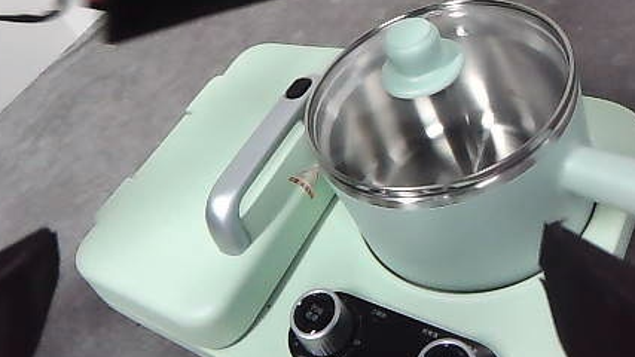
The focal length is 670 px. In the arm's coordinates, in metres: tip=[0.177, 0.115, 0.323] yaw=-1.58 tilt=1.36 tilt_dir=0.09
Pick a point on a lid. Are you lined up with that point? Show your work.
Lid: pixel (437, 104)
Going straight down, the gripper lands: below the image
Error right in the image ≈ 0.017 m
Error up in the image ≈ 0.217 m
Image right, in the arm's axes = (cos(yaw), sin(yaw)) = (cos(-1.58), sin(-1.58)) = (-0.009, -1.000)
Image up, in the arm's axes = (-sin(yaw), cos(yaw)) = (1.000, -0.009)
Move = error right × image right + error up × image up = 0.017 × (-0.009, -1.000) + 0.217 × (1.000, -0.009) = (0.217, -0.019) m
Target = tip + move = (0.177, 0.115) + (0.217, -0.019) = (0.394, 0.096) m
Length of the move = √(0.217² + (-0.019)²) = 0.218 m
Lined up (within 0.02 m)? 0.218 ≥ 0.02, so no
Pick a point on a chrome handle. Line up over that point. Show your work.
Chrome handle: pixel (222, 214)
Going straight down, the gripper lands: below the image
Error right in the image ≈ -0.134 m
Error up in the image ≈ 0.219 m
Image right, in the arm's axes = (cos(yaw), sin(yaw)) = (cos(-1.58), sin(-1.58)) = (-0.009, -1.000)
Image up, in the arm's axes = (-sin(yaw), cos(yaw)) = (1.000, -0.009)
Move = error right × image right + error up × image up = -0.134 × (-0.009, -1.000) + 0.219 × (1.000, -0.009) = (0.220, 0.132) m
Target = tip + move = (0.177, 0.115) + (0.220, 0.132) = (0.397, 0.247) m
Length of the move = √(0.220² + 0.132²) = 0.257 m
Lined up already (within 0.02 m)? 0.257 ≥ 0.02, so no
